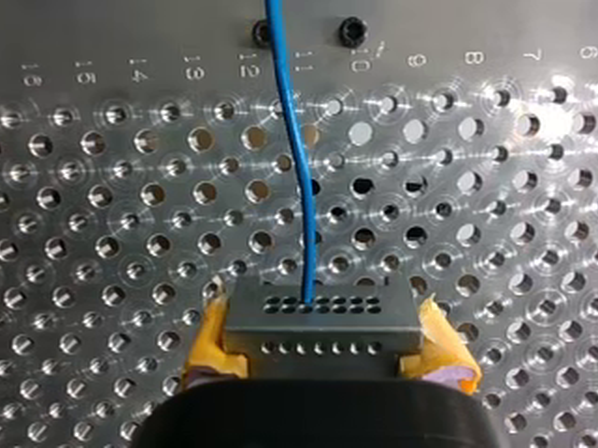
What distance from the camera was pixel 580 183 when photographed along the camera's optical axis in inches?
8.21

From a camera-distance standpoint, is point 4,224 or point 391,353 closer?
point 391,353

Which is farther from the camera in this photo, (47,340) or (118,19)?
(47,340)

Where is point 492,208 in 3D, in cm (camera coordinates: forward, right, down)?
(21.4, 7.4, -0.6)

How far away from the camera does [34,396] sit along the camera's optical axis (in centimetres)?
23.8

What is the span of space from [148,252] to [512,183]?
0.467 ft

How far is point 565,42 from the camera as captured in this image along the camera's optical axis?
198mm

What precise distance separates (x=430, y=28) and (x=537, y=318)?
11.8cm

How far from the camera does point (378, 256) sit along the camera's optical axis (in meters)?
0.22

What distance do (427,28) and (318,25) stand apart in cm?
3.8

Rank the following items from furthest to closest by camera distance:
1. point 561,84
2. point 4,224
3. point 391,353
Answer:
point 4,224 > point 561,84 > point 391,353

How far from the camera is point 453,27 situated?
0.20 m

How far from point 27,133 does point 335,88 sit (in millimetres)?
116

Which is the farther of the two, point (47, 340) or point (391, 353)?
point (47, 340)

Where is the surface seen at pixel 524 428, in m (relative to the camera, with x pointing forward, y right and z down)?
(0.230, 0.093, 0.085)

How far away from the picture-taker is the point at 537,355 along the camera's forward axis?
0.22 metres

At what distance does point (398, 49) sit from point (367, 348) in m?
0.12

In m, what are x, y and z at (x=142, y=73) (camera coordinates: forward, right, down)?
(0.209, -0.057, -0.055)

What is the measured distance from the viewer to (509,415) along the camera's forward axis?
0.751ft

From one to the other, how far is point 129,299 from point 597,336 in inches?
7.35

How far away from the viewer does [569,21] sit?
0.20m

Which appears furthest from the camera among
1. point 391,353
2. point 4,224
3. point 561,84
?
point 4,224

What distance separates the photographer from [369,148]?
0.688 feet
